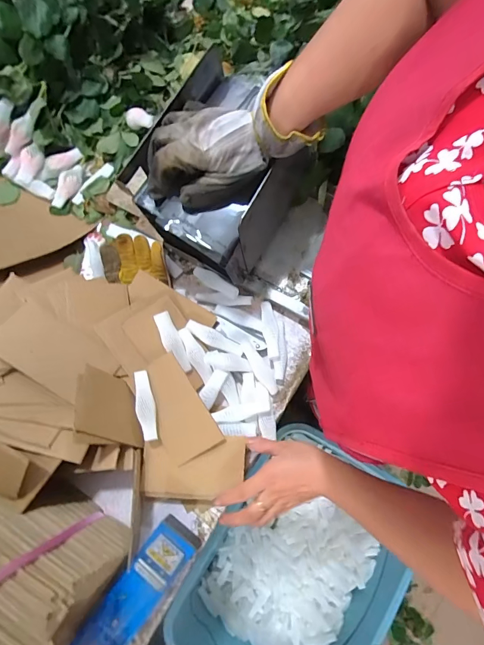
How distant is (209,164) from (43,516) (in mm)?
463

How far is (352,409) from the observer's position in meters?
0.221

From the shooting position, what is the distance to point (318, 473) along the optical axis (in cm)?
40.6

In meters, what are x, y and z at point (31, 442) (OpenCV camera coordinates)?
(-0.242, 0.141, 0.423)

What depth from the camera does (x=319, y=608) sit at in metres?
0.964

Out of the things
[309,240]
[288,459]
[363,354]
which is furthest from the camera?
[309,240]

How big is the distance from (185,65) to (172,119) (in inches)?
12.48

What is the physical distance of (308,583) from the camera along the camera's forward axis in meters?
0.972

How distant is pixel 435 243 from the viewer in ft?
0.550

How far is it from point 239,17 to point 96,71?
270 mm

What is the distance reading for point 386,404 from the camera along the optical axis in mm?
191

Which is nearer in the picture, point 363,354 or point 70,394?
point 363,354

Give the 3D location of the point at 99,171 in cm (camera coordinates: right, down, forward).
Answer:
(-23.7, -25.2, 61.6)

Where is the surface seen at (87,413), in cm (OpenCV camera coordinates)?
(-18.1, 10.9, 42.6)

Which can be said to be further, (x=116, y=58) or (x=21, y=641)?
(x=116, y=58)

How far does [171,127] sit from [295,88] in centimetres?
14.2

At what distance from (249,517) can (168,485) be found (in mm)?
126

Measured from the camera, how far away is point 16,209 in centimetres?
59.8

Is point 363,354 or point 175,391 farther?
point 175,391

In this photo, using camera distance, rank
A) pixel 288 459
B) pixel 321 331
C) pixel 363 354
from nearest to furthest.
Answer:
1. pixel 363 354
2. pixel 321 331
3. pixel 288 459

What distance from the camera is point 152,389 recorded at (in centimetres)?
48.8

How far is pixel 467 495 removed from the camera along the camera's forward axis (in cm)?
14.9

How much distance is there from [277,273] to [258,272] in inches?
1.23
